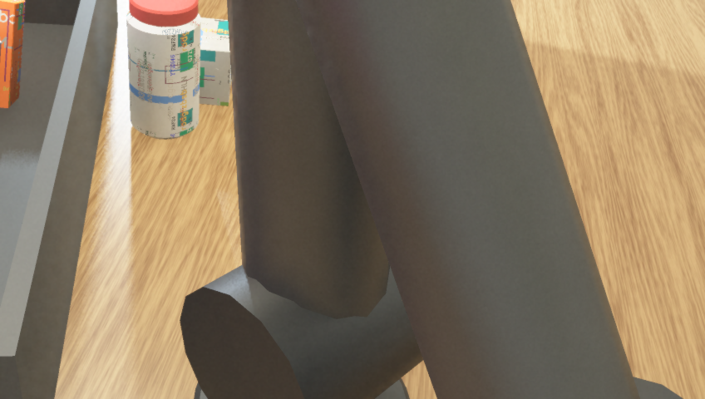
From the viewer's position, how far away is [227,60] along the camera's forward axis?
0.807 m

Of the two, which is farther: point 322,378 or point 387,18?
point 322,378

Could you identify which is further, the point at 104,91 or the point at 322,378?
the point at 104,91

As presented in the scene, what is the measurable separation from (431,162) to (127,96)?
1.959ft

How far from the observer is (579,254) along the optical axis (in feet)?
1.042

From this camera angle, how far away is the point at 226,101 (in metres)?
0.837

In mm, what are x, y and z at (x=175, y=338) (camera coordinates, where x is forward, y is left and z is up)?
(590, 129, -101)

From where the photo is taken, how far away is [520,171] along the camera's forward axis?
0.303 metres

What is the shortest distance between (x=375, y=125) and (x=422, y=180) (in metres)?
0.028

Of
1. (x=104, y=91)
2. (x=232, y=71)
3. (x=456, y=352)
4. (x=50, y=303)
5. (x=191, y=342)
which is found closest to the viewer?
(x=456, y=352)

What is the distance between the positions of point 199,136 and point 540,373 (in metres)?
0.547

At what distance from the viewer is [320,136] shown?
366mm

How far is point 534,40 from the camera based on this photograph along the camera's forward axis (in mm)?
1064

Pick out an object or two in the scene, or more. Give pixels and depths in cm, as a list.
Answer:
- jar [164,66]: 72.6 cm

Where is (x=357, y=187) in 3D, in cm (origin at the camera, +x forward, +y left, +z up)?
(38.6, -0.3, 0.6)

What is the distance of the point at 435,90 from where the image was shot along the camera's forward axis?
296 mm

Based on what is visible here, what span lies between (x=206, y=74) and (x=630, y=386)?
584mm

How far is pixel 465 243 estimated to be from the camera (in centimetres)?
30.4
